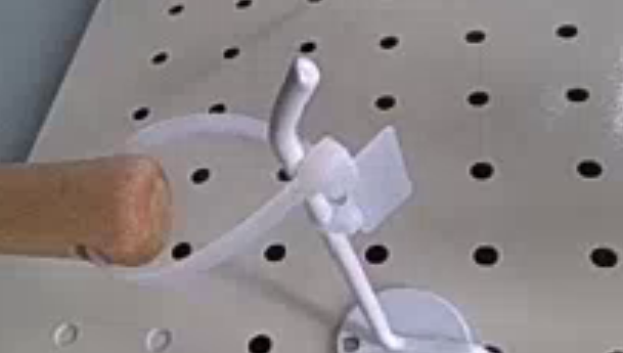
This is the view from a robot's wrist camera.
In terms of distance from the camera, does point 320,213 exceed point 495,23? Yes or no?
No
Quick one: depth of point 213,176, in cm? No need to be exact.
Estimated at 21 cm.
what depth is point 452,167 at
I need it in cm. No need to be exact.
Its depth is about 20 cm.
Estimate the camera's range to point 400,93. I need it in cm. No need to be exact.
About 22 cm from the camera.
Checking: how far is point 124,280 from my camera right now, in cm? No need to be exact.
Roughly 19 cm from the viewpoint.
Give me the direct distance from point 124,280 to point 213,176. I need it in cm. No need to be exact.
4 cm
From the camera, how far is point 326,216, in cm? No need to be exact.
About 11 cm.
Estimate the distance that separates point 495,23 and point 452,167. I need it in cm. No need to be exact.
About 6 cm, straight-line.
